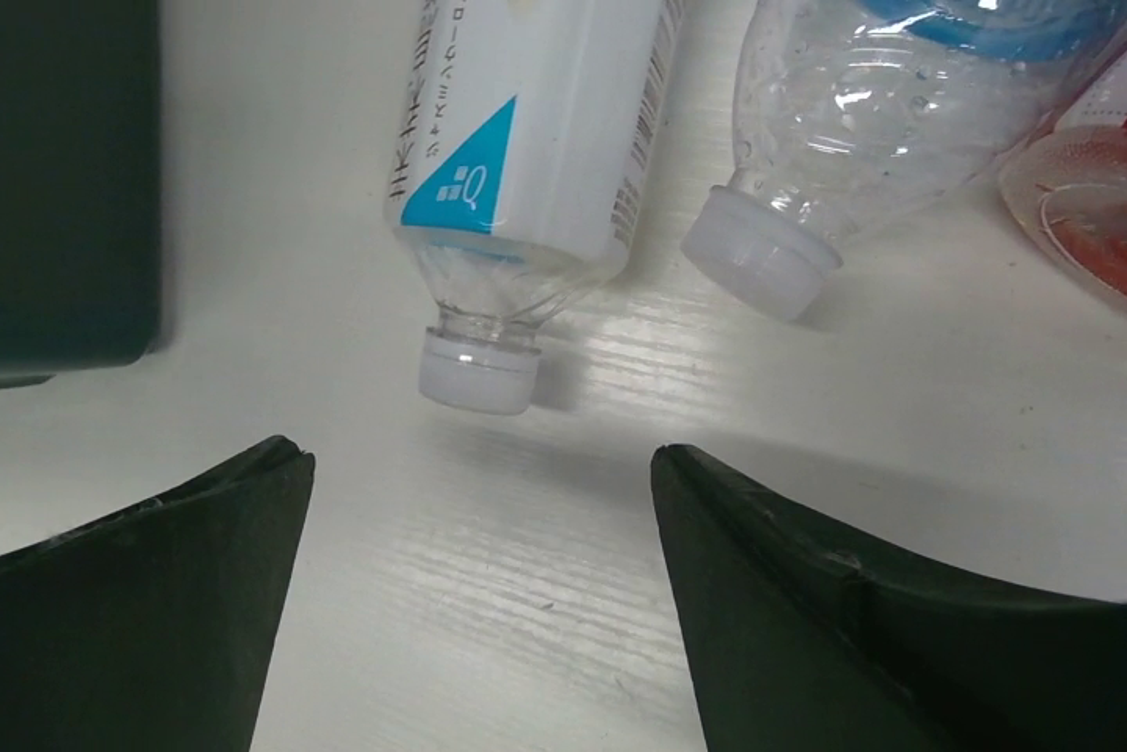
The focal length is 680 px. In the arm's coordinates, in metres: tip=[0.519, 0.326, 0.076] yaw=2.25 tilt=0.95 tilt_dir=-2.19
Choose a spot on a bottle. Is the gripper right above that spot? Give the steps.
Bottle: pixel (537, 74)
Spot straight below the gripper: (545, 440)
Error right in the image ≈ 0.016 m
Error up in the image ≈ 0.080 m
Image right, in the arm's axes = (cos(yaw), sin(yaw)) = (cos(2.25), sin(2.25)) = (-0.628, 0.778)
Image up, in the arm's axes = (-sin(yaw), cos(yaw)) = (-0.778, -0.628)
Move = error right · image right + error up · image up = 0.016 · (-0.628, 0.778) + 0.080 · (-0.778, -0.628) = (-0.072, -0.038) m
New position = tip + move = (0.519, 0.326) + (-0.072, -0.038) = (0.447, 0.288) m
Length of the move = √((-0.072)² + (-0.038)²) = 0.081 m
Lined up (within 0.02 m)? 0.081 ≥ 0.02, so no
